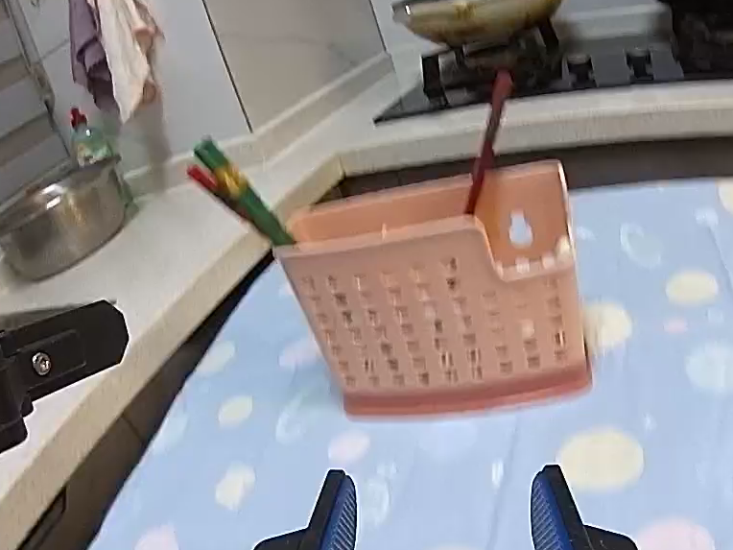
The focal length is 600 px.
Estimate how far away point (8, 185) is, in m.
0.881
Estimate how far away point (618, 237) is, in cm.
55.7
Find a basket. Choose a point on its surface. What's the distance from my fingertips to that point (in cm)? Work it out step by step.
Where the fingertips would meet: pixel (447, 505), depth ~ 12.9 cm
Basket: pixel (436, 308), depth ~ 37.4 cm
Ahead = object depth - fingertip depth = 37.4 - 12.9 = 24.5 cm
Right of the fingertips ~ -0.5 cm
Down from the fingertips ~ -5.7 cm
Straight-line distance = sqrt(ahead**2 + right**2 + down**2) = sqrt(24.5**2 + (-0.5)**2 + (-5.7)**2) = 25.2 cm
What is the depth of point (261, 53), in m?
0.892
